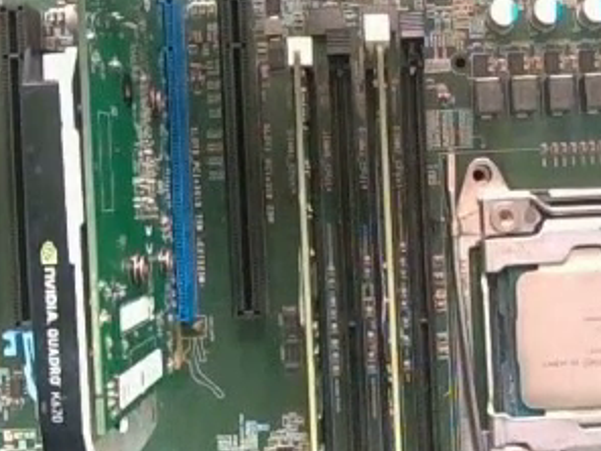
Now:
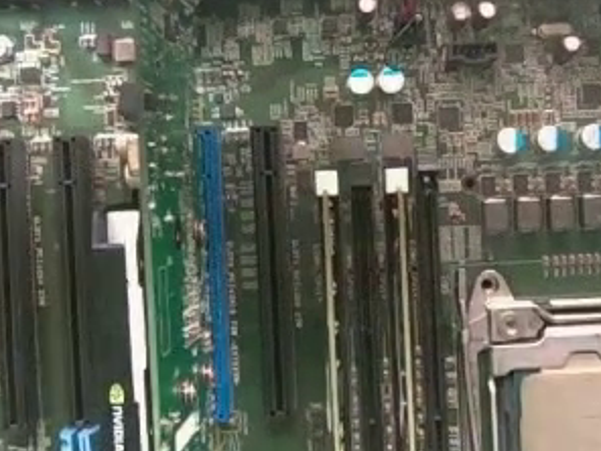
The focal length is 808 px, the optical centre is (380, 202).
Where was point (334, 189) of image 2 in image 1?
[307, 59]
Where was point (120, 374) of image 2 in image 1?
[53, 231]
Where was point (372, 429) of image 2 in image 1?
[351, 332]
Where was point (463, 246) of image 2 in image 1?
[453, 132]
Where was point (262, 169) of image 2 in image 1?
[230, 42]
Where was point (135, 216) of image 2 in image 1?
[72, 52]
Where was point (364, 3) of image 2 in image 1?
out of view
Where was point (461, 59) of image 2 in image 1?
out of view
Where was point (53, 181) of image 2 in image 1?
out of view
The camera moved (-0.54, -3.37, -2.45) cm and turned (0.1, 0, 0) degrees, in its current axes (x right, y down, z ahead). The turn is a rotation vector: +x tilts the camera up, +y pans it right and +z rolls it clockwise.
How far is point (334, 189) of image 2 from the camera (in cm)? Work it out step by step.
Same point in image 1: (307, 59)
Lens distortion: small
With the camera's turn undone = (307, 59) rotated by (-0.1, 0, 0) degrees = (307, 60)
Disparity in y = 60 − 189 = -129 px
Pixels from centre = 60 − 202 = -142 px
Depth = (focal length × move down − pixels from centre × move ahead) ÷ disparity = (808 × (-3.37) − (-142) × (-2.45)) ÷ (-129) = (-2722.96 − 347.9) ÷ (-129) = -3070.86 ÷ (-129) = 23.8 cm
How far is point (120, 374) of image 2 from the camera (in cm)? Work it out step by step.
Same point in image 1: (53, 231)
Lens distortion: small
With the camera's turn undone = (53, 231) rotated by (-0.1, 0, 0) degrees = (53, 232)
Disparity in y = 232 − 374 = -142 px
Pixels from centre = 232 − 202 = 30 px
Depth = (focal length × move down − pixels from centre × move ahead) ÷ disparity = (808 × (-3.37) − 30 × (-2.45)) ÷ (-142) = (-2722.96 − (-73.5)) ÷ (-142) = -2649.46 ÷ (-142) = 18.7 cm
